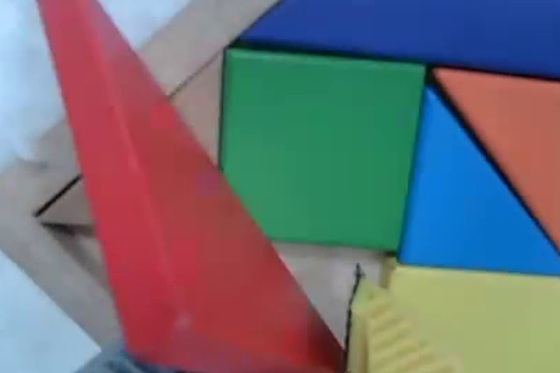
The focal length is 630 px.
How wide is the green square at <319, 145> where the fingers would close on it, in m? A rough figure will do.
0.03 m wide.
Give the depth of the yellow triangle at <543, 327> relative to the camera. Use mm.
Roughly 125 mm from the viewpoint.
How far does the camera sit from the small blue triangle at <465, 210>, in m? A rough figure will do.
Maybe 0.12 m.
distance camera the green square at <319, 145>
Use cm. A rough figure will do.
Close to 11 cm.
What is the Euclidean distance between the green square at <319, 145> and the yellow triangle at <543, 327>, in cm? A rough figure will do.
About 6 cm.
